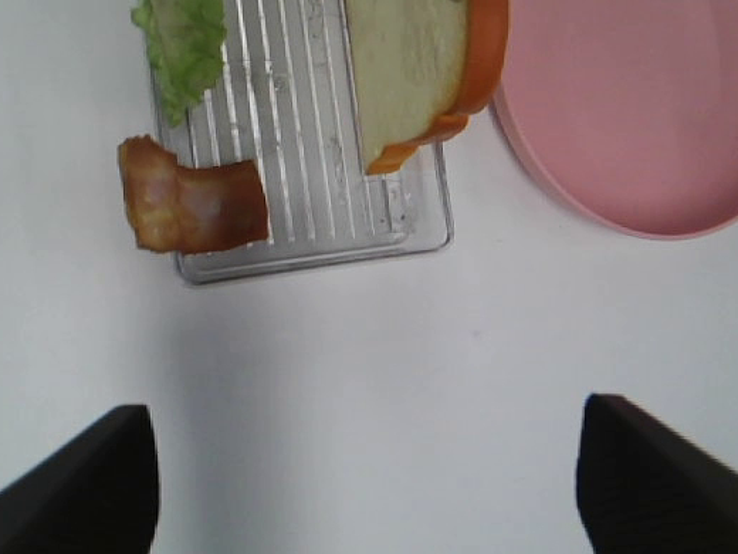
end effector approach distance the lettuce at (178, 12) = 25.9 centimetres.
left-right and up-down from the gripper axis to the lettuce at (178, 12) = Left 8.5 centimetres / up 6.6 centimetres.
